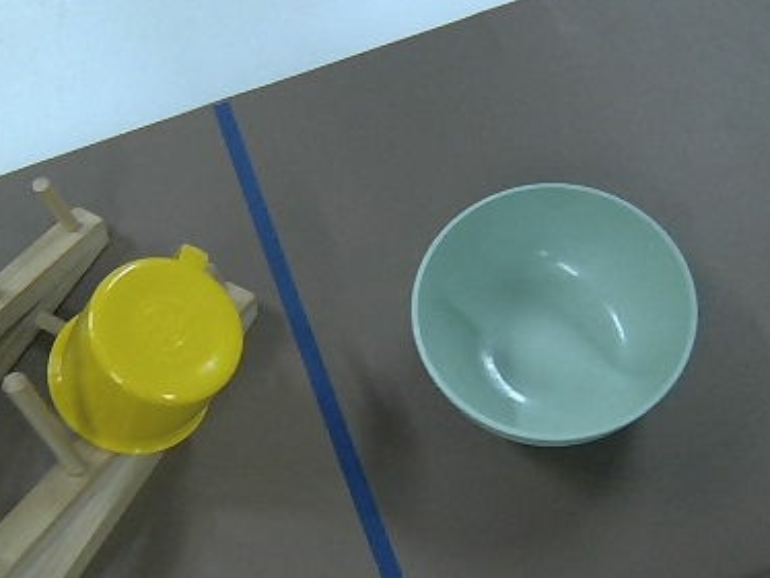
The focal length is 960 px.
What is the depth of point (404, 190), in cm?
55.3
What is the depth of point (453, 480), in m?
0.49
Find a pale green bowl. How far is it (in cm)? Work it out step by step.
Pixel: (552, 305)
Opposite edges: (460, 407), (649, 218)
Size in pixels = √((649 − 460)² + (407 − 218)²) = 267 px
Actual size ≈ 13.3 cm
Distance = focal length × actual size / size in pixels = 960 × 13.3 / 267 = 47.8 cm
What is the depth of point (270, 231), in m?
0.55
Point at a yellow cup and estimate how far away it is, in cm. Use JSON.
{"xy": [141, 360], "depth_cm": 39.9}
